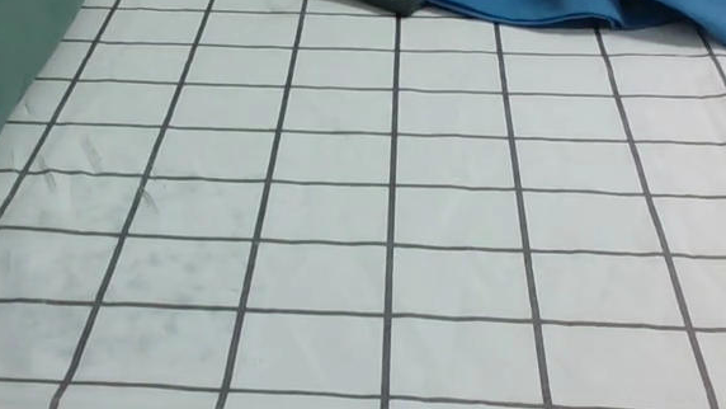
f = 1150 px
- The spot at pixel (109,95): less than 20 centimeters from camera? (yes/no)
- no
- How far is the spot at pixel (560,32) from me, looking through this camera? Answer in cm. Round it.
- 58 centimeters
- Range to the spot at pixel (411,319)? Answer in cm. Round it.
- 38 centimeters
- Depth to the spot at pixel (491,191), please. Answer in cm. Round it.
- 45 centimeters
